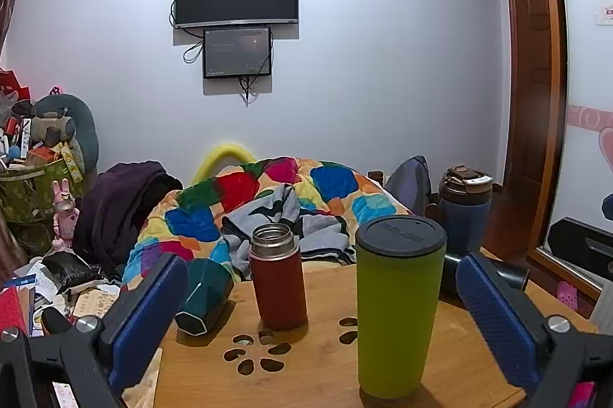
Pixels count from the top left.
> In image terms, which way, left or right, should the gripper shift to go from the green cup at pixel x=400, y=308 over to the red flask?
left
> Imagine walking toward the camera from a point far beyond both objects along its line of sight. Which would you reach second, the green cup at pixel x=400, y=308 or the red flask?
the green cup
> Counting the green cup at pixel x=400, y=308 and the red flask, how many lie further right in the image than the red flask: none or one?
one
